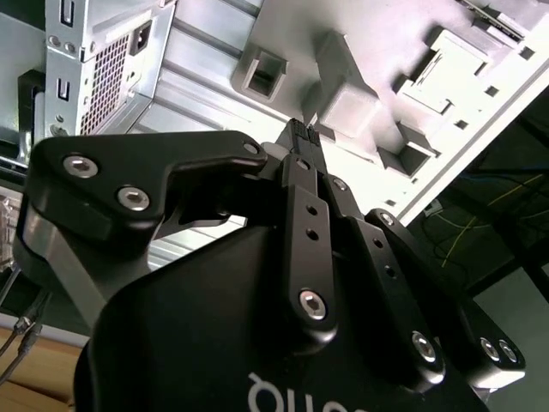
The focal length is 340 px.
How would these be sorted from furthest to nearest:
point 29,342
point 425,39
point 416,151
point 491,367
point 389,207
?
point 29,342 → point 389,207 → point 416,151 → point 425,39 → point 491,367

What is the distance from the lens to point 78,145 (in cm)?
7.9

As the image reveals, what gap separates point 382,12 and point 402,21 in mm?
20

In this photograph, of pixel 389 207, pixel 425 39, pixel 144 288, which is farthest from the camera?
pixel 389 207

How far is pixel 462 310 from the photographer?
0.099 meters

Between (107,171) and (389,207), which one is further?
(389,207)

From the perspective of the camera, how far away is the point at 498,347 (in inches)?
3.68

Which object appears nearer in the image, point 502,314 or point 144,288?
point 144,288

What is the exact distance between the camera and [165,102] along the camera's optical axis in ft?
1.155

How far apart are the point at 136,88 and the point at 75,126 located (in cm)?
16.0

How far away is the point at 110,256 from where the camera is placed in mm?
75

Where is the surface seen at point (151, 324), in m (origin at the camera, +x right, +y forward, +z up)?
(-0.021, 0.058, -0.020)

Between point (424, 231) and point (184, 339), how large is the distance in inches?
65.01

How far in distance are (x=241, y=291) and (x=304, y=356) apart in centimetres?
1.8

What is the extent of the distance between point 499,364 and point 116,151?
112 mm

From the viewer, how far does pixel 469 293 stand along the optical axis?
5.813 ft

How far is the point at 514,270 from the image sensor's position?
1.604m

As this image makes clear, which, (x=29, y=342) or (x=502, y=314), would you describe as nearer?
(x=29, y=342)

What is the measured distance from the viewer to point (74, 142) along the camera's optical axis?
8.0cm

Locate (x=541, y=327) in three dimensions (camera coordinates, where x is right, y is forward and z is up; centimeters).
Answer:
(114.6, 143.1, -52.3)

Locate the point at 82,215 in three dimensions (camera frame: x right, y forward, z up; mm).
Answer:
(-40, 71, -2)

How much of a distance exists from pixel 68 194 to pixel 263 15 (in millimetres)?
279

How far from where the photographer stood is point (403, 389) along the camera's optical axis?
0.072 m
